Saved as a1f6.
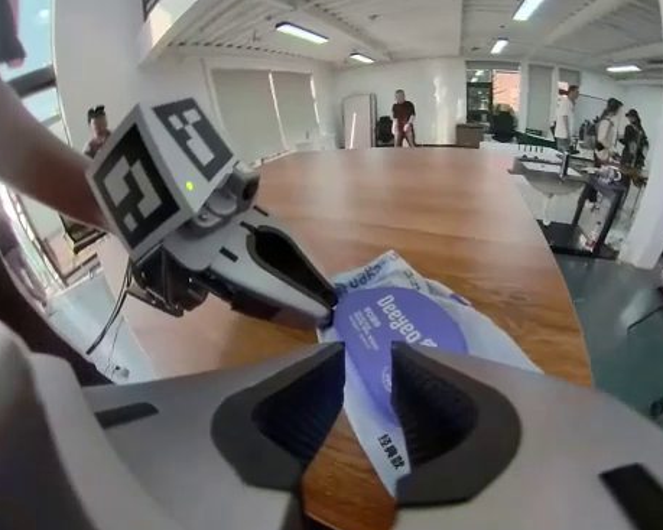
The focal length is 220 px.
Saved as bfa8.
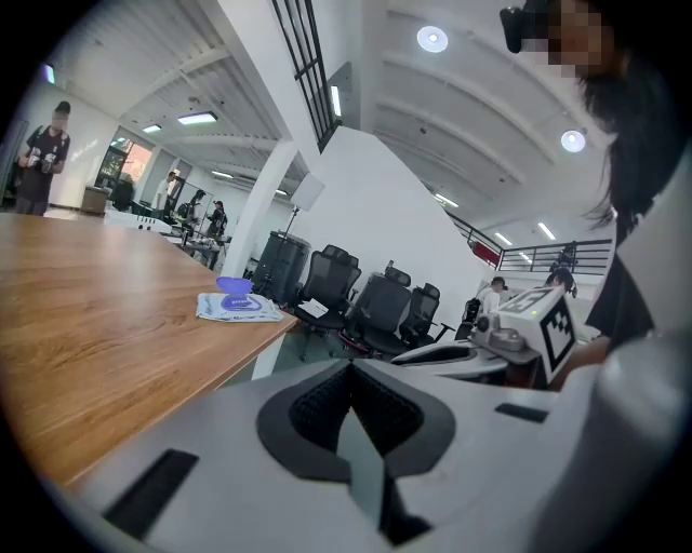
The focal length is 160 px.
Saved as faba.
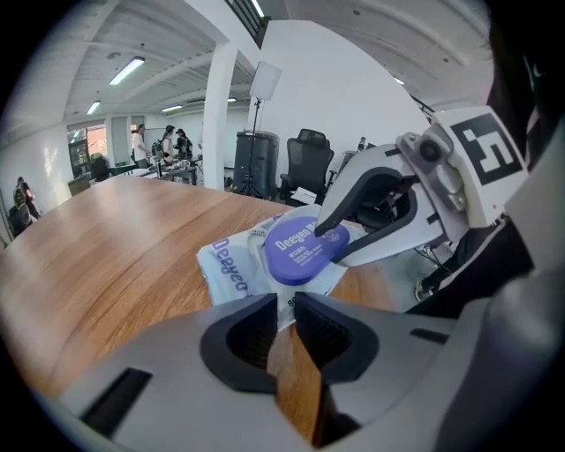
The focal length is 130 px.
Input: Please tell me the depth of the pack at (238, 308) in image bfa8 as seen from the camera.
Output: About 37.6 centimetres.
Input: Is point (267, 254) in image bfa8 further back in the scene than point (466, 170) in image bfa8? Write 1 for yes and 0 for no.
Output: 0
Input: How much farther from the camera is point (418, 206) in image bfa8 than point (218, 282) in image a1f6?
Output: 265.5 centimetres.
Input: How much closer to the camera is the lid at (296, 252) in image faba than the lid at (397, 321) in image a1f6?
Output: 3.1 centimetres.
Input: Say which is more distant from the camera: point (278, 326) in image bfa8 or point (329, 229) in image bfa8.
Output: Point (329, 229) in image bfa8.
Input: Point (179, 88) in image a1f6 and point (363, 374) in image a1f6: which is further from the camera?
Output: Point (179, 88) in image a1f6.
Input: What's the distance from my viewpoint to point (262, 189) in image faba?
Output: About 194.8 centimetres.
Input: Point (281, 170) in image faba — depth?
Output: About 234.3 centimetres.
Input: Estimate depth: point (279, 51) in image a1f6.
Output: About 353.2 centimetres.
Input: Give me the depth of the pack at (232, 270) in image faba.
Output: About 11.4 centimetres.
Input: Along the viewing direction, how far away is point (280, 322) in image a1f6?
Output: About 16.8 centimetres.
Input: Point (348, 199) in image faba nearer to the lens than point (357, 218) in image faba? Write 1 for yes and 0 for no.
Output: 1
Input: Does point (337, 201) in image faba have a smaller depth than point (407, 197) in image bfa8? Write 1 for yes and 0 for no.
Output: 1
